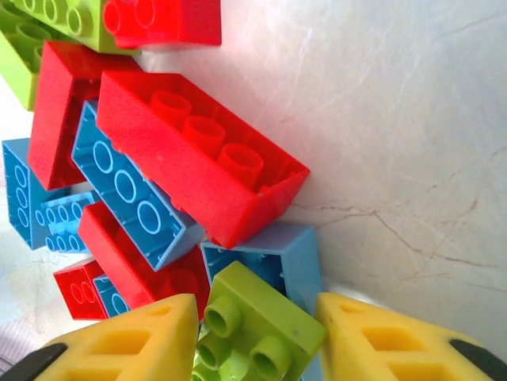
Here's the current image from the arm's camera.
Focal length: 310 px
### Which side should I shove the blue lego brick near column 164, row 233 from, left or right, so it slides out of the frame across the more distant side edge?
left

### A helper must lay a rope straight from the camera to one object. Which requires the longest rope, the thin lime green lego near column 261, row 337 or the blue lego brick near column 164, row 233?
the blue lego brick

